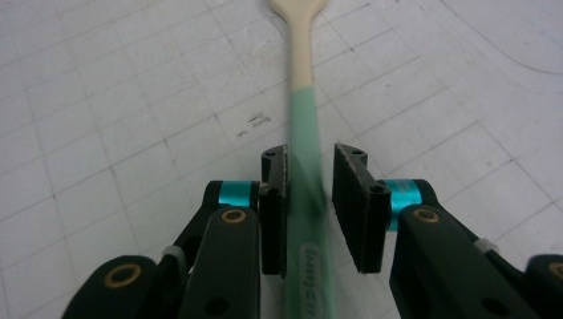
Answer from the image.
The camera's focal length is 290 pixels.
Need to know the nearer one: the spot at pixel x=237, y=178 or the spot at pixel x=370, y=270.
the spot at pixel x=370, y=270
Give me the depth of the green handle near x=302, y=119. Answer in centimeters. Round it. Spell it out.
eleven centimetres
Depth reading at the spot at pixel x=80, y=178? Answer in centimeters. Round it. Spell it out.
twelve centimetres
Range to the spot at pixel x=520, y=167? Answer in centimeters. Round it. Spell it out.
eleven centimetres
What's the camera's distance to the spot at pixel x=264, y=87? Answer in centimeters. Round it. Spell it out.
thirteen centimetres
